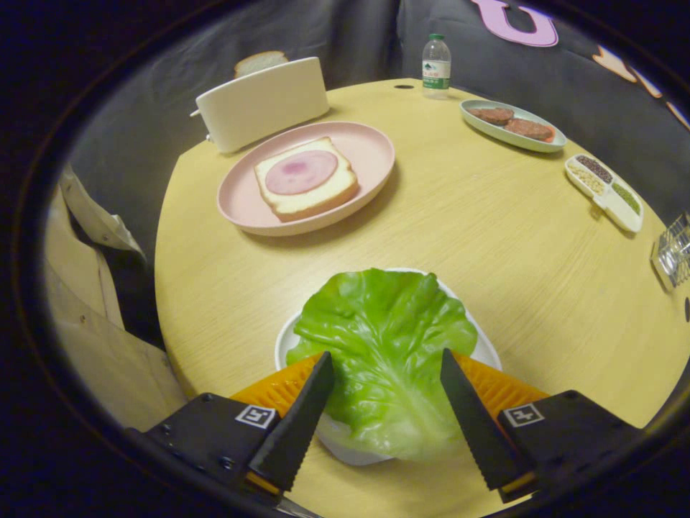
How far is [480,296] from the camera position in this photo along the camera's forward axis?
0.164 metres

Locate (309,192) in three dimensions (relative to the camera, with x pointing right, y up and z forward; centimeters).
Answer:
(-3.7, 7.3, 21.9)

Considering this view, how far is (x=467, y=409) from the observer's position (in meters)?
0.076

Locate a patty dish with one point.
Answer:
(512, 126)

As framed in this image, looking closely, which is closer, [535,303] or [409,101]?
[535,303]

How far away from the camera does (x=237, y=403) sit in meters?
0.075

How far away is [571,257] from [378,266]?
203 millimetres

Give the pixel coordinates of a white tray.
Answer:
(484, 349)

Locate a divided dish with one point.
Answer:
[605,191]

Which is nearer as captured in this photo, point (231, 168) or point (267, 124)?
point (231, 168)

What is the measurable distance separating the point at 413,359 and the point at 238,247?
0.208 metres

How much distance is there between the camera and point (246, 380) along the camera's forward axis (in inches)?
6.33

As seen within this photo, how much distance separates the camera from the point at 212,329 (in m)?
0.192

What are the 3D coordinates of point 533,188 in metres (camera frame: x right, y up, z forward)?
(0.228, 0.108, 0.212)

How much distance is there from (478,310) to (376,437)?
0.132 meters

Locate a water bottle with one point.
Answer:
(436, 66)

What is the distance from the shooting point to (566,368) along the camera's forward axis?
10.9 centimetres

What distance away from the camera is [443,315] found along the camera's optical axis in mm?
138

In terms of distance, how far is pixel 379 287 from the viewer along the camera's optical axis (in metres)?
0.150

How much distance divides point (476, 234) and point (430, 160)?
13.8 centimetres

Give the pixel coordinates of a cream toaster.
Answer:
[261, 103]

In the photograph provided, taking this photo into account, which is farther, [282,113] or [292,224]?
[282,113]

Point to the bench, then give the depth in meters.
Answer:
[504,244], 0.183 meters
